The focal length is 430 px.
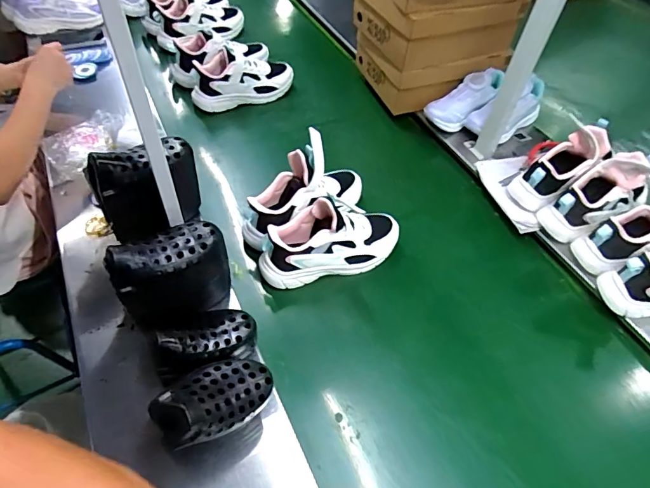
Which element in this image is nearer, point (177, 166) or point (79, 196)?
point (177, 166)

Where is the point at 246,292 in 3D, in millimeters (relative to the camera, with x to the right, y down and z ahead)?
(-138, 85, 753)

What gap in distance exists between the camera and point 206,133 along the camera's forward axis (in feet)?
3.378

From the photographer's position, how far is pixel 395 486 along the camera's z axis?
559mm

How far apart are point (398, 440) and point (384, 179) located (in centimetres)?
49.9

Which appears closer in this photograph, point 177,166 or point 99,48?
point 177,166

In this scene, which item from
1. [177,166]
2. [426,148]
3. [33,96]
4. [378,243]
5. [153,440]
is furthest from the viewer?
[426,148]

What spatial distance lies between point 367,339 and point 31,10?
1.209 meters

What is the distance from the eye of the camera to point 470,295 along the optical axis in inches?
29.63

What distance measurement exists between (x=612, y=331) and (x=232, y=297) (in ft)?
2.066

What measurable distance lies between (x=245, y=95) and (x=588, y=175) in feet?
2.478

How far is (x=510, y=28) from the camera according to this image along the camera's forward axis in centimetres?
92.2

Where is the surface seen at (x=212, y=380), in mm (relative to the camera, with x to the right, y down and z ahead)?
(-128, 155, 486)

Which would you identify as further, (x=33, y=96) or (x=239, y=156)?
(x=239, y=156)

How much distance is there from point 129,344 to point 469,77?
34.25 inches

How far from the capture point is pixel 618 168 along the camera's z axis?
0.765 metres

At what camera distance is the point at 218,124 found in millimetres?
1039

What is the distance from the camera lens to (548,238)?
80.8 cm

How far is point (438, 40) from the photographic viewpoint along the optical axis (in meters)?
0.899

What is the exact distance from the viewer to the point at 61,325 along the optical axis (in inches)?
57.53

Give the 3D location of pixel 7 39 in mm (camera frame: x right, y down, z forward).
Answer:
(-1509, -972, 2035)

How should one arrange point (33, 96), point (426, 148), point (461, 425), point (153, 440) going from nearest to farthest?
point (153, 440) < point (461, 425) < point (33, 96) < point (426, 148)

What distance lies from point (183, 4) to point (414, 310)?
1.018 meters
